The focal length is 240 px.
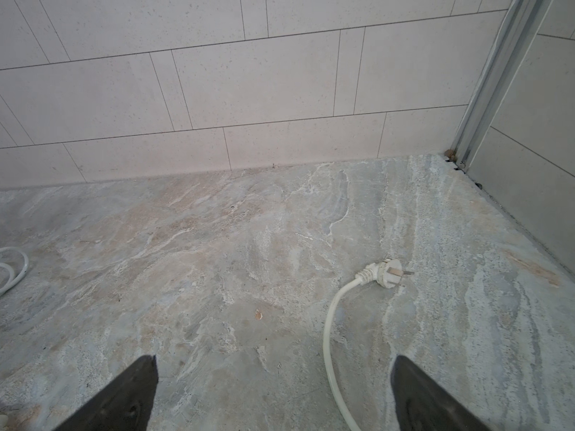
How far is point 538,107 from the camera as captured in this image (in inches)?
15.58

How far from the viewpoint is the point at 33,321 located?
255mm

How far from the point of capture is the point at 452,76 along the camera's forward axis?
1.491 feet

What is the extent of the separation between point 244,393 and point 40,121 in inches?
23.38

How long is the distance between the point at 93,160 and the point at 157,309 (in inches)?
16.08

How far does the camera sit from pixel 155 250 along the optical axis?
1.096 ft

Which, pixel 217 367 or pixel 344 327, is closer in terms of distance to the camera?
pixel 217 367

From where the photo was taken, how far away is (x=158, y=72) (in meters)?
0.416

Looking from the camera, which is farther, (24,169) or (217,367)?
(24,169)

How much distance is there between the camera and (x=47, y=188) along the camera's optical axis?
47.6 centimetres

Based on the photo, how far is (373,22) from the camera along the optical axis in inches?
15.87

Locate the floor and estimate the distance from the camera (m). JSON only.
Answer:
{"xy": [431, 316], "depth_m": 0.256}

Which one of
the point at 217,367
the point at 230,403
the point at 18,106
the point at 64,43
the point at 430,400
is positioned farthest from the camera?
the point at 18,106

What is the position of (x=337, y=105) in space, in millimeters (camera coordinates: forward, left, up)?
(469, -88, 187)

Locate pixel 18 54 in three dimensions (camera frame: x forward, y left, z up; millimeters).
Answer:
(381, 444, 249)

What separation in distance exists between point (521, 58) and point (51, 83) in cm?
76.5

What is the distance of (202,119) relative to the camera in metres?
0.466

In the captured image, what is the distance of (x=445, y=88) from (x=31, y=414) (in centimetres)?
68.6
